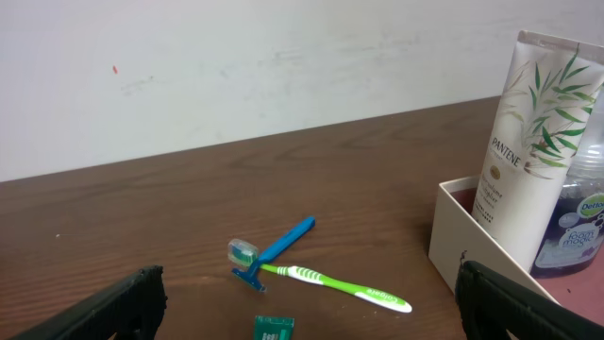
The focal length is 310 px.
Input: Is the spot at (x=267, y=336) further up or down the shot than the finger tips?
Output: down
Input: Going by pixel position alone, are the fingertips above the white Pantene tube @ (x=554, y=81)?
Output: no
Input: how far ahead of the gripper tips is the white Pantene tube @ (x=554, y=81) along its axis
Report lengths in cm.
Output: 10.7 centimetres
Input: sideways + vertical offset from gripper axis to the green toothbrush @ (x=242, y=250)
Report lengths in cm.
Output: left by 6.5 centimetres / down by 14.3 centimetres
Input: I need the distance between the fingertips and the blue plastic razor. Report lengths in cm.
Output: 26.8 centimetres
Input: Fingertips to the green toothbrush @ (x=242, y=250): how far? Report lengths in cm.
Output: 23.9 centimetres
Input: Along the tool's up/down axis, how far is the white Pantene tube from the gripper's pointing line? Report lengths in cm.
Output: up by 4.2 centimetres
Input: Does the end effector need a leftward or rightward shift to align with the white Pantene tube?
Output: right
